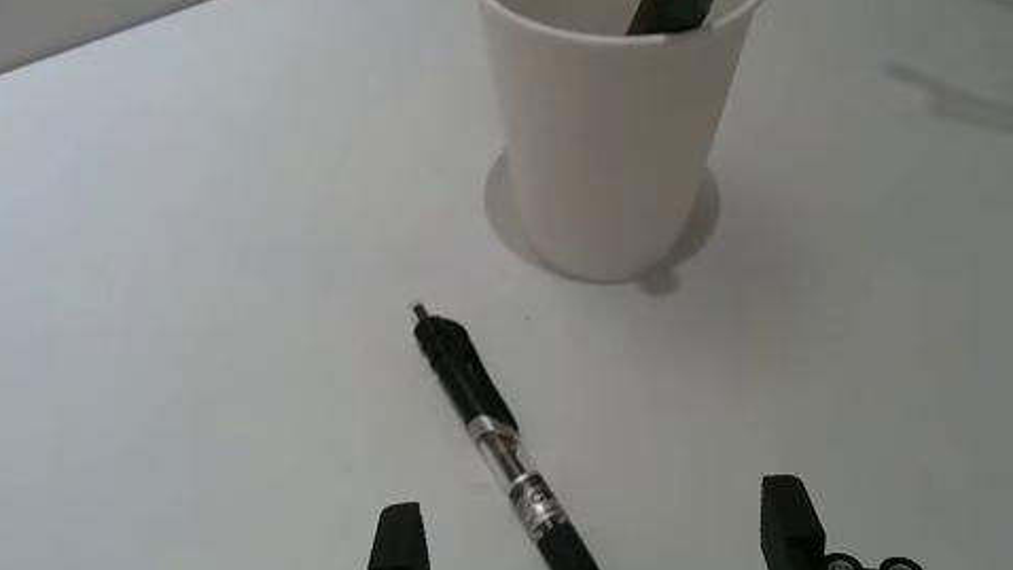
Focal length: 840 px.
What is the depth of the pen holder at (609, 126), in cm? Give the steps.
Real span ≈ 7.7 cm
Edge pixels: (483, 35), (722, 116)
Span in pixels = √((722 − 483)² + (116 − 35)²) = 252 px
Distance from the camera = focal length × real span ÷ span in pixels = 840 × 7.7 ÷ 252 = 25.7 cm
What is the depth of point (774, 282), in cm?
31.1
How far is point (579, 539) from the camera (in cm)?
23.9
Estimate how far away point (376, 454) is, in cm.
25.9
